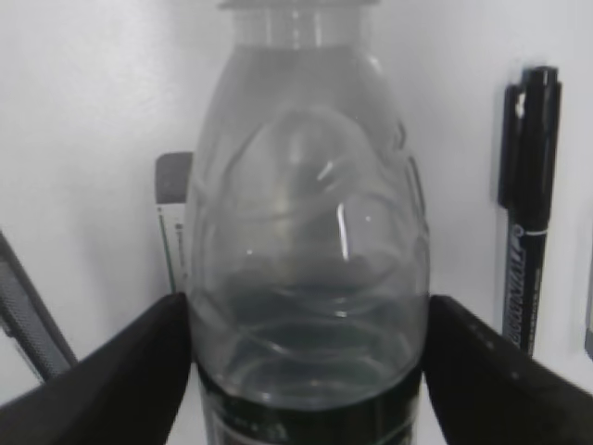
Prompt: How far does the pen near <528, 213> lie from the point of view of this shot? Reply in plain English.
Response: 14.3 cm or so.

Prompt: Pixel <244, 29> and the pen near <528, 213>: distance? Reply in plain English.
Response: The distance is about 10.2 cm.

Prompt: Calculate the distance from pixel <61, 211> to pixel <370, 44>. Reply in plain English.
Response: Around 9.9 cm.

